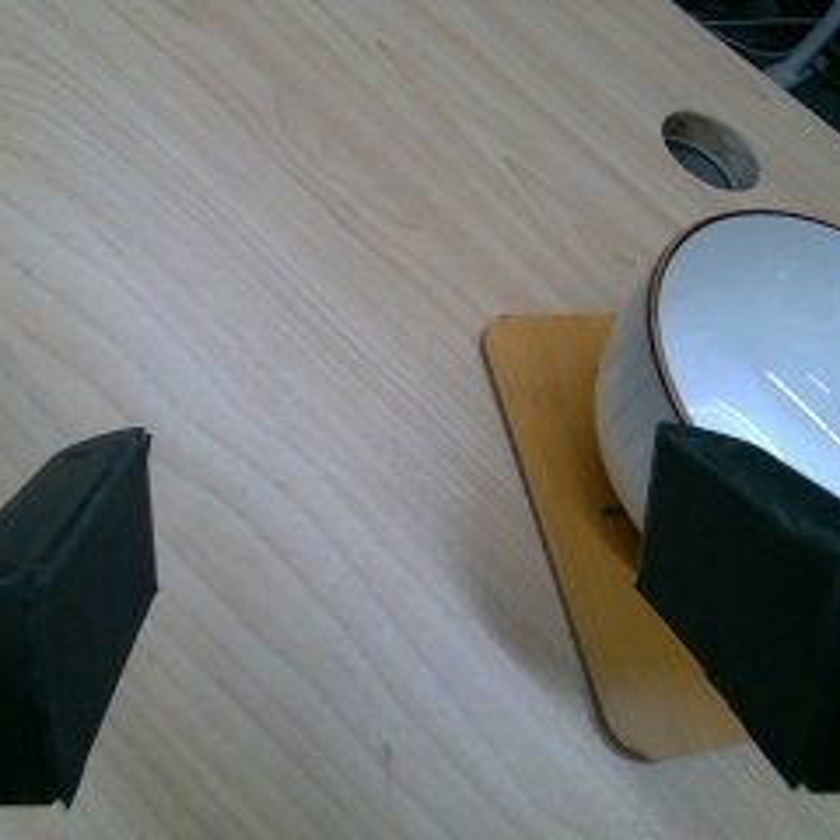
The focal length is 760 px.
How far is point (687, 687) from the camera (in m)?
0.207
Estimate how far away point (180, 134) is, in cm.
26.2
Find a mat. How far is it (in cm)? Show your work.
Position in the image: (561, 509)
Edge pixels: (539, 315), (680, 755)
Size in the image = √((680 - 539)² + (755 - 315)²) = 462 px
Physical size ≈ 13.8 cm
Distance = focal length × physical size / size in the image = 760 × 13.8 / 462 = 22.7 cm
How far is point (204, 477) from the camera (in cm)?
20.5
